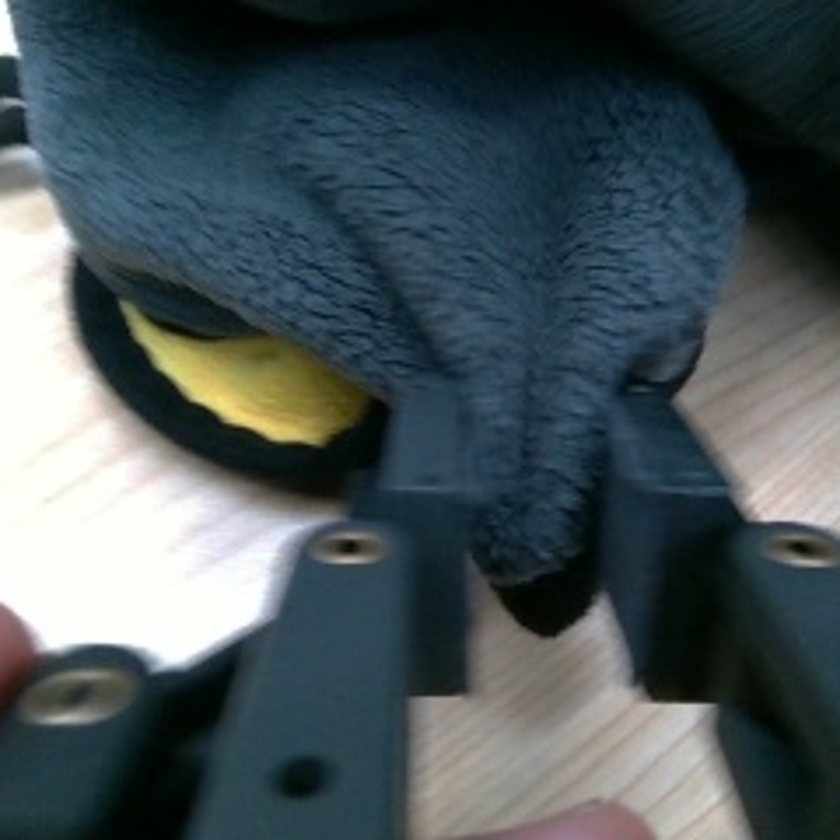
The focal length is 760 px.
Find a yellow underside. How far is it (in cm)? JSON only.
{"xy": [253, 376], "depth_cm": 11.4}
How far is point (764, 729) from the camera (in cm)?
6.2
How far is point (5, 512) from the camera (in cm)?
12.7
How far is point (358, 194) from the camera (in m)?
0.091
